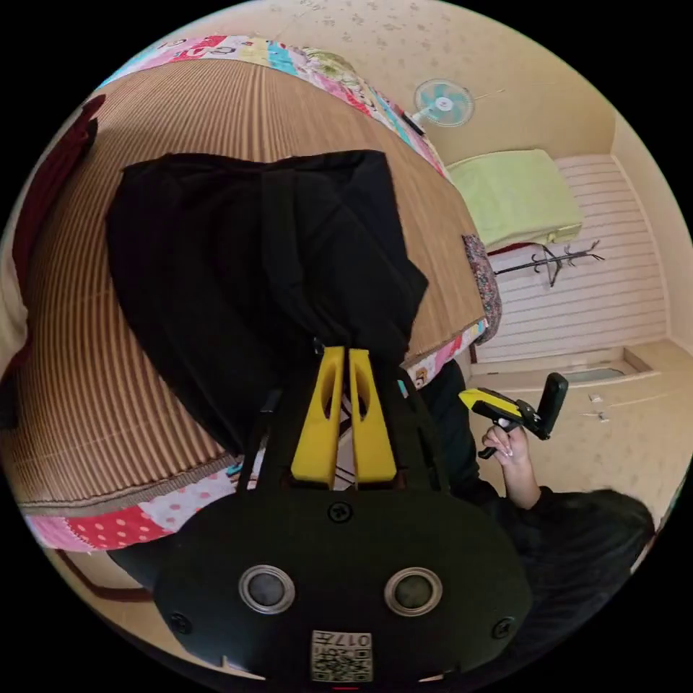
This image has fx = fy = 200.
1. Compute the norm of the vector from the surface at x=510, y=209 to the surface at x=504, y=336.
I get 149.7 centimetres.
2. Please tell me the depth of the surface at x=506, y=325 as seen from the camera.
207.3 centimetres, roughly.
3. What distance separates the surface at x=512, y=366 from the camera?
I'd say 209.7 centimetres.
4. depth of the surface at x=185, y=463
Somewhere near 10.7 centimetres.
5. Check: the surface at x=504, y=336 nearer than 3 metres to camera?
Yes
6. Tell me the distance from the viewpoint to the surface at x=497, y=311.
That's 87.6 centimetres.
